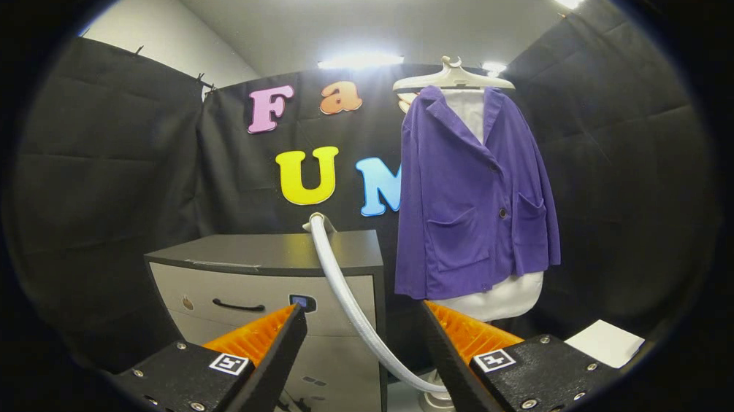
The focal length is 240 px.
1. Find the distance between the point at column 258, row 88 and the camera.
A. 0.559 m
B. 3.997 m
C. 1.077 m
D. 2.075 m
C
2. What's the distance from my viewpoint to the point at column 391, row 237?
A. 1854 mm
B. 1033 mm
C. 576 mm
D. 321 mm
B
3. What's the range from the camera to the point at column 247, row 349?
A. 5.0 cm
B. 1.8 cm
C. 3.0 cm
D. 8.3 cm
D
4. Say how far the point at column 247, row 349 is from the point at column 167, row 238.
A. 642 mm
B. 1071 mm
B
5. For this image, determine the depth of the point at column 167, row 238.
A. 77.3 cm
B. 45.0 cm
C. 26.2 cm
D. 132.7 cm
A
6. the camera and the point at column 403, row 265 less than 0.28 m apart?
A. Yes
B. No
B
